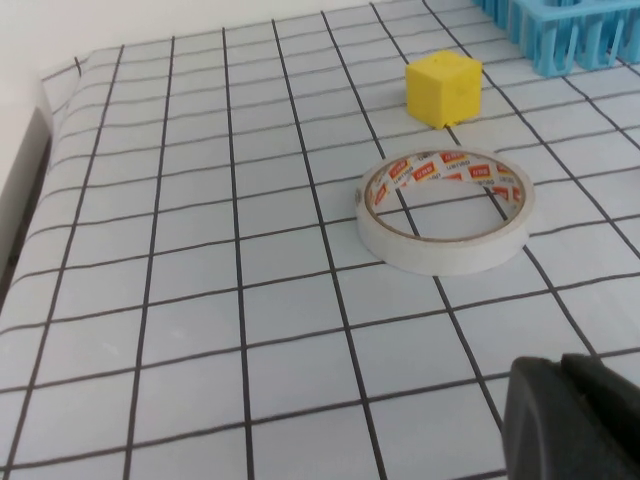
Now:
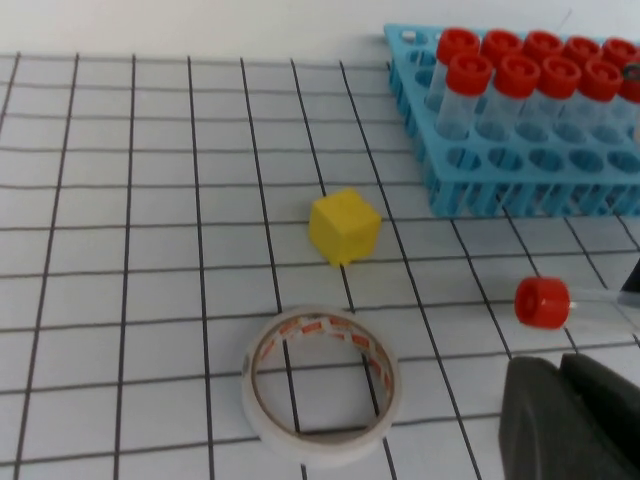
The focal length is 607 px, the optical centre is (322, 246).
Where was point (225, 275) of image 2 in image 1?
[328, 152]
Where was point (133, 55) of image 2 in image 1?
[222, 28]
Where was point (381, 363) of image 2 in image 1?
[506, 182]
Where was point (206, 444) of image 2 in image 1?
[329, 271]
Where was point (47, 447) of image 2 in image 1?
[173, 291]
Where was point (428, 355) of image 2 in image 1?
[560, 179]
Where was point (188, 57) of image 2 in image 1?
[272, 19]
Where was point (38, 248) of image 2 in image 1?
[152, 160]
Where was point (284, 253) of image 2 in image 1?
[385, 129]
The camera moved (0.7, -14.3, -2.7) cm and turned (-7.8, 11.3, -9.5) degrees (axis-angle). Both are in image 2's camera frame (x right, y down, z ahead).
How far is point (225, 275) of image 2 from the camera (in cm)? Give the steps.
In image 1: (328, 152)
Lens distortion: small
Corrected for the turn = (328, 152) rotated by (7.8, -11.3, 9.5) degrees = (229, 55)
Parallax in y = 55 - 275 = -220 px
Pixels from centre = 55 - 246 = -191 px
Depth = (focal length * move down - pixels from centre * move ahead) / parallax = (607 * (-14.3) - (-191) * (-2.7)) / (-220) = (-8680.1 - 515.7) / (-220) = -9195.8 / (-220) = 41.8 cm
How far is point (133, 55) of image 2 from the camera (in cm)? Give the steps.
In image 1: (222, 28)
Lens distortion: small
Corrected for the turn = (222, 28) rotated by (7.8, -11.3, 9.5) degrees = (133, -111)
Parallax in y = -111 - 55 = -166 px
Pixels from centre = -111 - 246 = -357 px
Depth = (focal length * move down - pixels from centre * move ahead) / parallax = (607 * (-14.3) - (-357) * (-2.7)) / (-166) = (-8680.1 - 963.9) / (-166) = -9644 / (-166) = 58.1 cm
